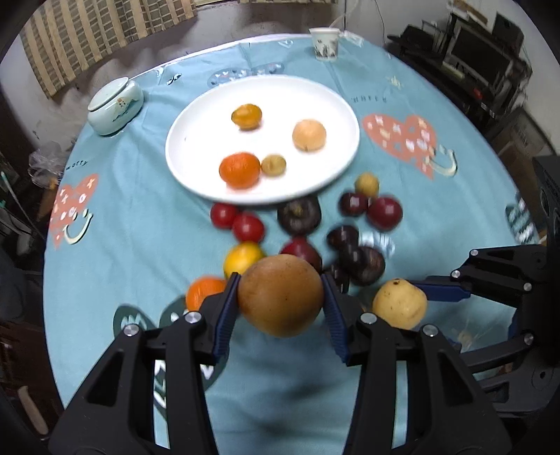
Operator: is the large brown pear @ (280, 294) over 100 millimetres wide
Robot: No
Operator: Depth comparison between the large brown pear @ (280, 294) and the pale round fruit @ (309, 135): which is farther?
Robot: pale round fruit
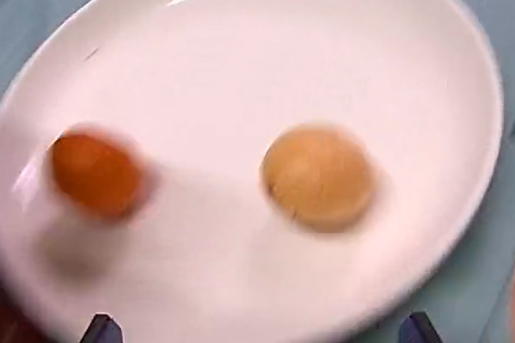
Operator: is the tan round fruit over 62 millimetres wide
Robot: No
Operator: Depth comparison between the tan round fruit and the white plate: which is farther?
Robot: white plate
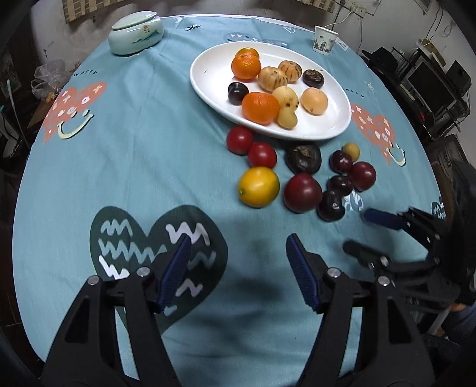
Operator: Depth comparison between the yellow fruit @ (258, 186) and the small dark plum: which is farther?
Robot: small dark plum
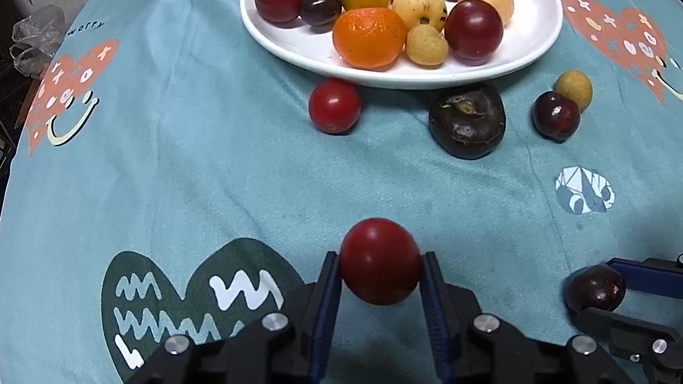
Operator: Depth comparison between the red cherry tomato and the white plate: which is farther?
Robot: white plate
